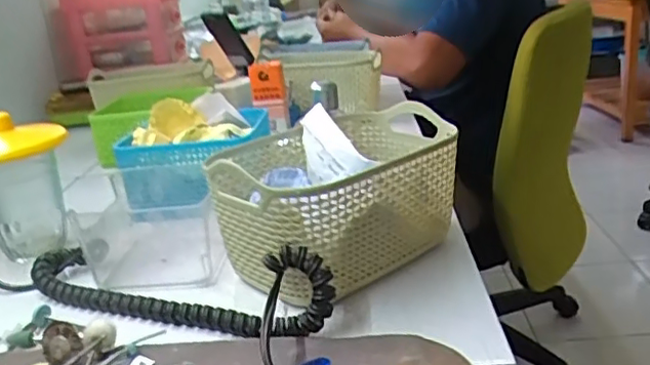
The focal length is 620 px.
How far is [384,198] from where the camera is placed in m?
0.380

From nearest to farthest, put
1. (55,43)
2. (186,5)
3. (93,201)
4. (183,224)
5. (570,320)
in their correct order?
(183,224) < (93,201) < (55,43) < (570,320) < (186,5)

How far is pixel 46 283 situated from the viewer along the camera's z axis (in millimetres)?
432

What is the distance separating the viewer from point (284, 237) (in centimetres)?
36.5

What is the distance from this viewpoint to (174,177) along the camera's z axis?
492mm

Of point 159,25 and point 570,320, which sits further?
point 570,320

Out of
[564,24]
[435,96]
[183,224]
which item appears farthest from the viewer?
[435,96]

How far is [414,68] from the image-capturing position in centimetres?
115.2

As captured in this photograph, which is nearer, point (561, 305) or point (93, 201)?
point (93, 201)

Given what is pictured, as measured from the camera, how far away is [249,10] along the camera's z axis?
6.089 feet

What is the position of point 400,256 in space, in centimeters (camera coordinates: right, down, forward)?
(5.0, 4.9, 41.1)

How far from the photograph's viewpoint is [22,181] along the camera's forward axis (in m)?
0.499

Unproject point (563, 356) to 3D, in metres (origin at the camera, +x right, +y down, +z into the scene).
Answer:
(0.550, 0.401, 1.441)

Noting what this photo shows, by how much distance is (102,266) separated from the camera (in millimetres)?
465

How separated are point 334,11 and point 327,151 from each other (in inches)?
35.36

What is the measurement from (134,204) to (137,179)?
0.067 feet

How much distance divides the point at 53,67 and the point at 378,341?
88.7 centimetres

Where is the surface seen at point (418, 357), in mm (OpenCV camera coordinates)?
(49, 91, 325)

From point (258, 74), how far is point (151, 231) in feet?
0.938

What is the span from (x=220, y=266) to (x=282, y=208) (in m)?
0.104

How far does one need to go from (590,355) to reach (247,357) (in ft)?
4.468

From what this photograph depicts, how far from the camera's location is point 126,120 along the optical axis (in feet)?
2.288

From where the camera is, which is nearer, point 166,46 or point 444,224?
point 444,224
